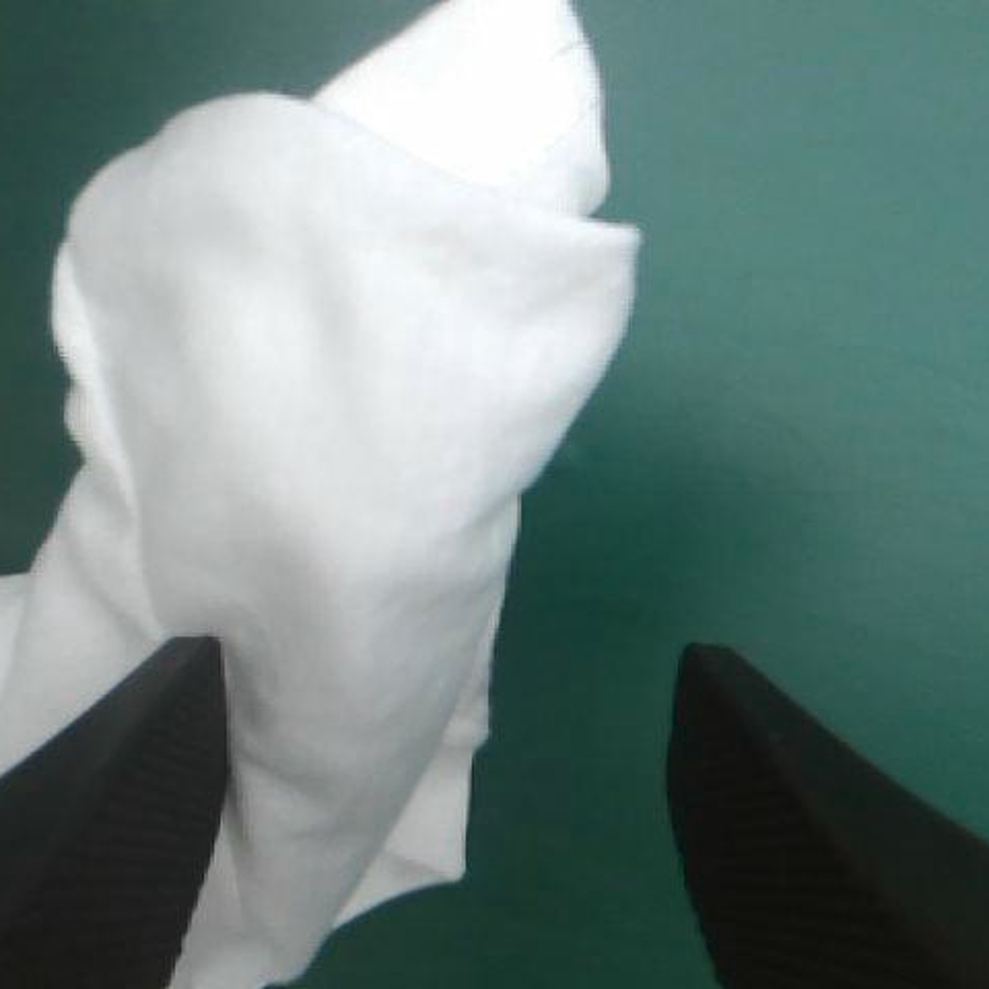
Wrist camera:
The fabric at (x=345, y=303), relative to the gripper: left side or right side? Relative to the gripper, the fabric at (x=345, y=303) is on the left.
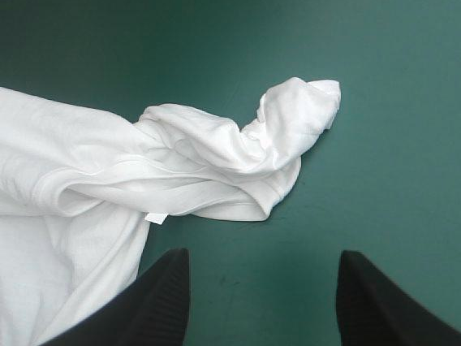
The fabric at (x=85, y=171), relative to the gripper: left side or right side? Relative to the gripper, the fabric at (x=85, y=171) is on the left.
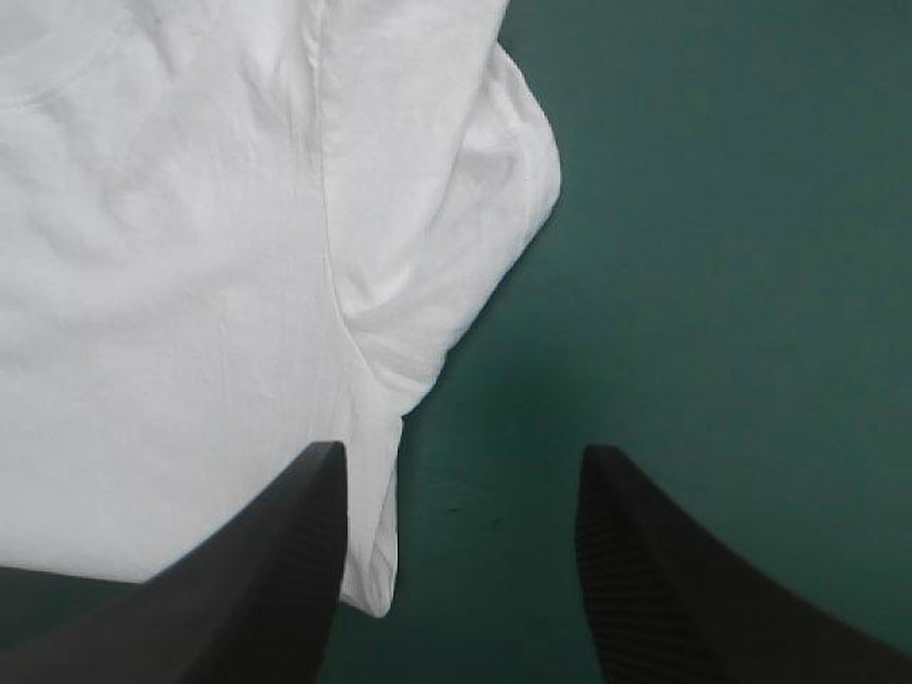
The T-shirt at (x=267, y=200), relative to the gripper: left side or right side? Relative to the gripper, the T-shirt at (x=267, y=200) is on the left.
